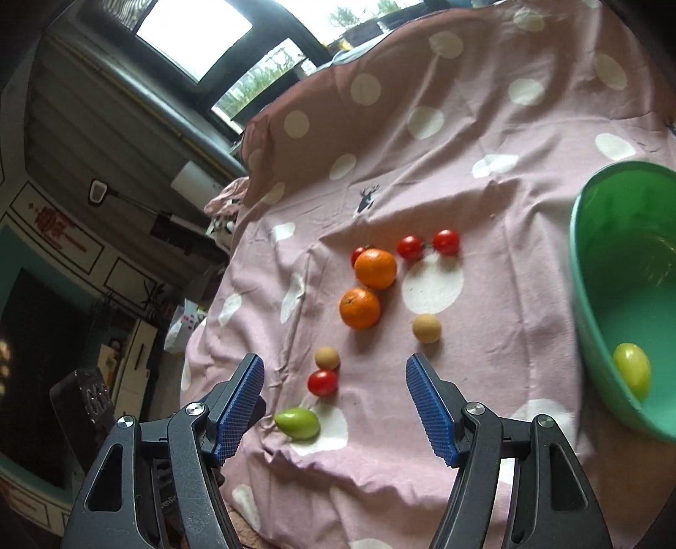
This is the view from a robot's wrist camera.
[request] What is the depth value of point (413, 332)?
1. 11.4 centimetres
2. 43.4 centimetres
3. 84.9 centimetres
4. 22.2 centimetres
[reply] 4. 22.2 centimetres
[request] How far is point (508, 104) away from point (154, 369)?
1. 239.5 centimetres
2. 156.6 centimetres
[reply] 1. 239.5 centimetres
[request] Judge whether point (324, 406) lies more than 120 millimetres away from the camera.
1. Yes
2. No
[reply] 1. Yes
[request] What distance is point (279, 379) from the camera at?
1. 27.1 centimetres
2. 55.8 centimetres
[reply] 1. 27.1 centimetres
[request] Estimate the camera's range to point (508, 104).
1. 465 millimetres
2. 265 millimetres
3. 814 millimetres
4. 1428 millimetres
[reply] 2. 265 millimetres
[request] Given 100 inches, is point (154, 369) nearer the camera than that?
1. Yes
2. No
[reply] 1. Yes
